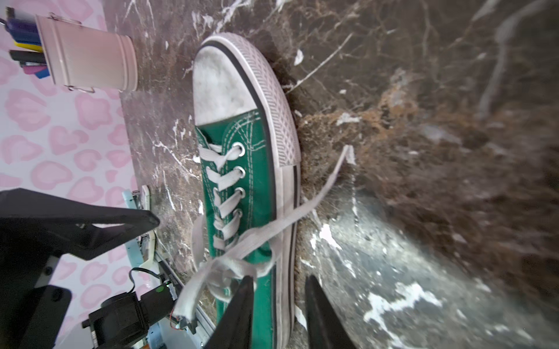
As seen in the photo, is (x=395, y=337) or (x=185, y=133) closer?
(x=395, y=337)

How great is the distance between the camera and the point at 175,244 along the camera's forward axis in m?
0.408

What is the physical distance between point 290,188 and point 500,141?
101 mm

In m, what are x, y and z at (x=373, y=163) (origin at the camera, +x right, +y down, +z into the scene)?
(0.053, -0.006, 0.109)

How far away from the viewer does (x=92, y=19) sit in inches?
20.19

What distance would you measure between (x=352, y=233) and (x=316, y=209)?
28 mm

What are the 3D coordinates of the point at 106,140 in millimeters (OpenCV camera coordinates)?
(-504, -94, 570)

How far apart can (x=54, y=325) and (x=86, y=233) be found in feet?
0.176

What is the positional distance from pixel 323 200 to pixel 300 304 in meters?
0.099

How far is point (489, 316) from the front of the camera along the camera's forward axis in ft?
0.286

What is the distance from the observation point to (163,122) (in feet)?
1.068

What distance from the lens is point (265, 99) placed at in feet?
0.404

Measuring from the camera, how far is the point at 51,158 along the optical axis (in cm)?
50.2

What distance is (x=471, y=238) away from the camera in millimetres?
87

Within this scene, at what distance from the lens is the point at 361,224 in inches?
4.76

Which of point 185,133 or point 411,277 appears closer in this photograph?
point 411,277

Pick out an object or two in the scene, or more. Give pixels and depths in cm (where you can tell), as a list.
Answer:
- pens [25,45]
- cup [90,57]: 32.1 cm
